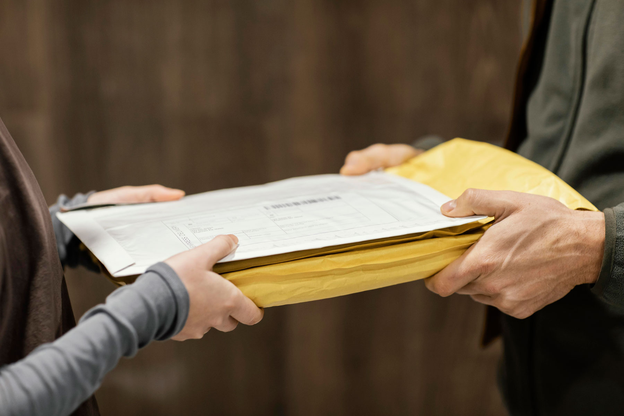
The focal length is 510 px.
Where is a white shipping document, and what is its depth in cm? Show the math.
Pixel: (262, 218)
Opposite edges: (75, 234), (481, 218)
Span in the image = sqrt((481 - 75)^2 + (234 - 218)^2) = 406 px
Real span ≈ 32.0 cm
Distance from the camera = focal length * real span / span in the image = 510 * 32.0 / 406 = 40.2 cm
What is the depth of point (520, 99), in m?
0.540
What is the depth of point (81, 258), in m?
0.457
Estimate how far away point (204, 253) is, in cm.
33.6
